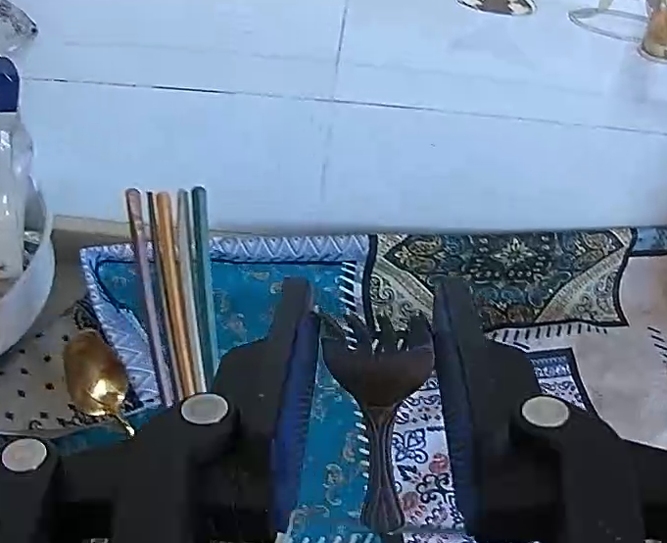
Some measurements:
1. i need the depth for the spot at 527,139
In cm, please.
roughly 43.4 centimetres
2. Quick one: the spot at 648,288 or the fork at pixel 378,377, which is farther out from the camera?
the spot at 648,288
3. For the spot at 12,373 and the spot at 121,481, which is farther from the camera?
the spot at 12,373
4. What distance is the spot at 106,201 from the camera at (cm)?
roughly 46.1 centimetres
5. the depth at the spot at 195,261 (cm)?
roughly 29.0 centimetres
